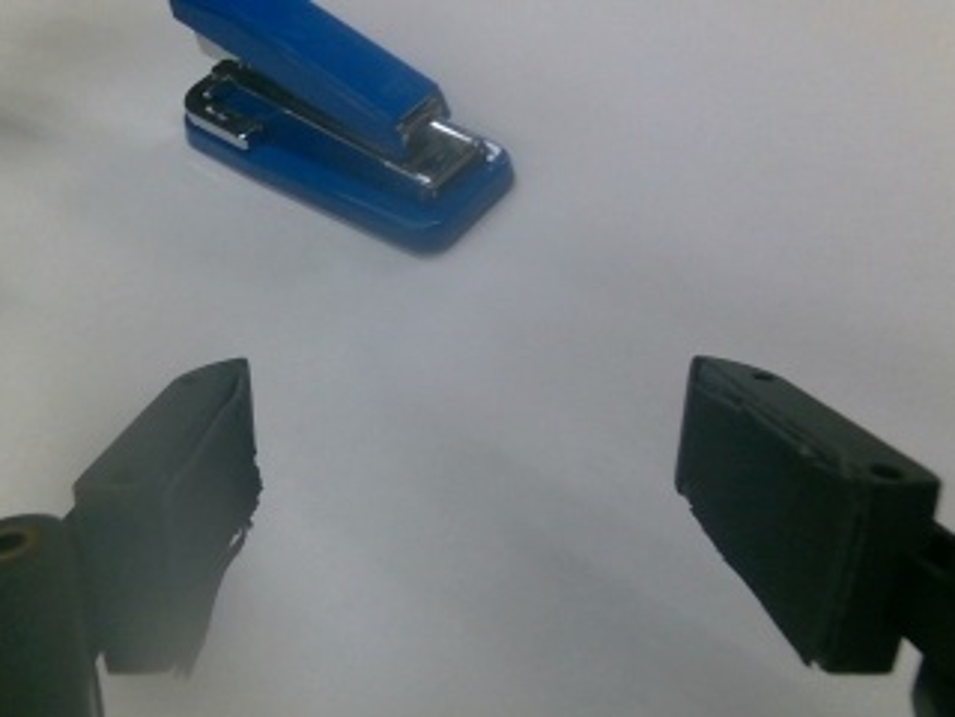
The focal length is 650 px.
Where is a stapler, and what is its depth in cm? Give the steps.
Pixel: (314, 112)
Opposite edges: (291, 192), (367, 40)
Size in pixels = √((367 − 291)² + (192 − 40)²) = 170 px
Real size ≈ 5.5 cm
Depth = focal length × real size / size in pixels = 650 × 5.5 / 170 = 21.0 cm
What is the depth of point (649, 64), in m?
0.25
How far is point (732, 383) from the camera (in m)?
0.09
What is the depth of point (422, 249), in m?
0.20
